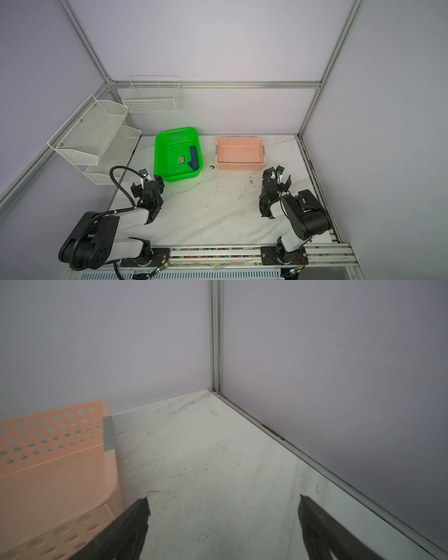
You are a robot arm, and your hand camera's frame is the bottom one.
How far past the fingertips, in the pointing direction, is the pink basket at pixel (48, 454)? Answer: Looks like 14.7 cm.
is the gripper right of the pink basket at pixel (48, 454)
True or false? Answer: true
